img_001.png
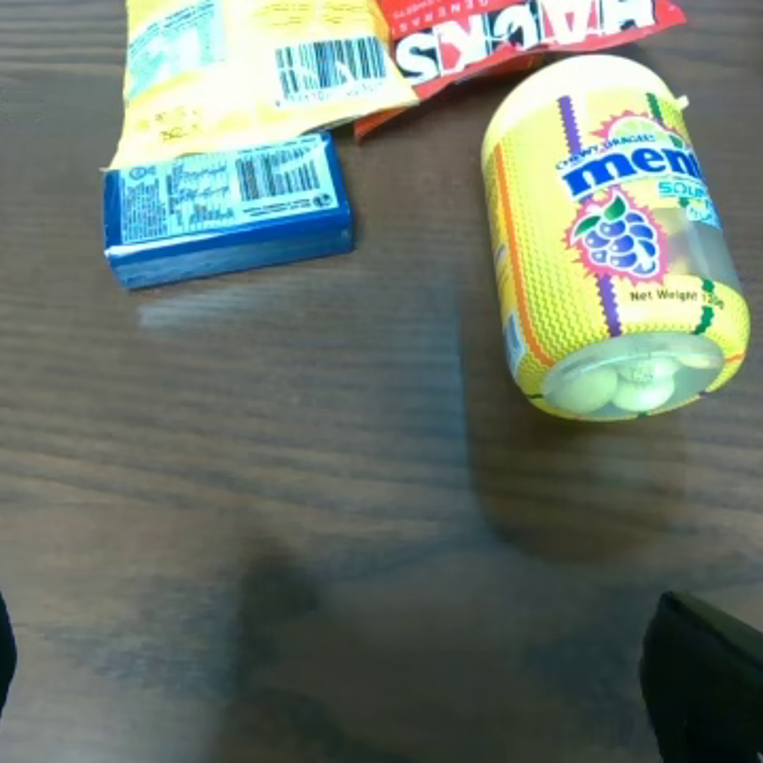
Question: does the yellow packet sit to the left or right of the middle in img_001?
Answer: left

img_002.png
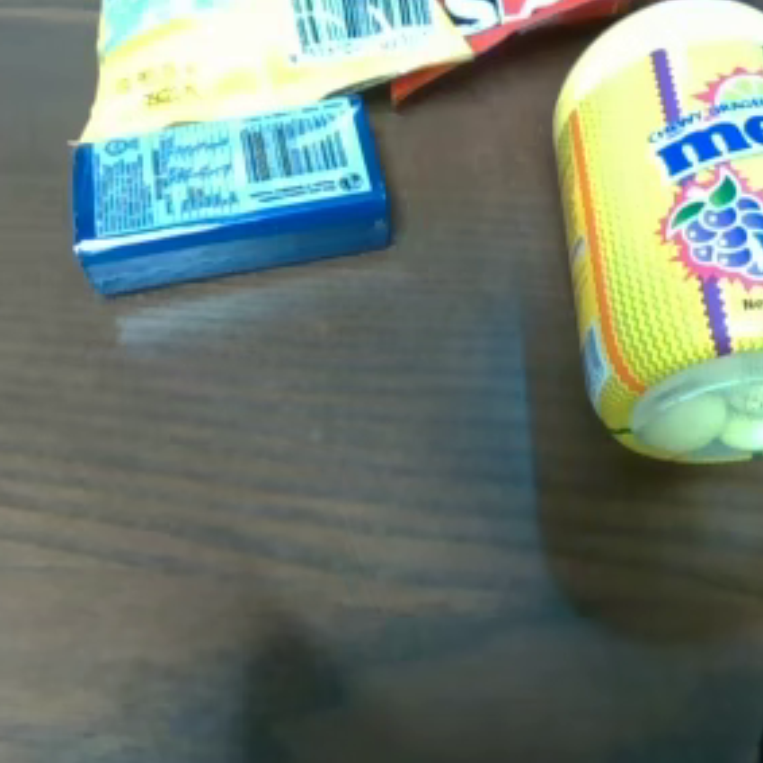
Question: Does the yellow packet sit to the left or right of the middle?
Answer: left

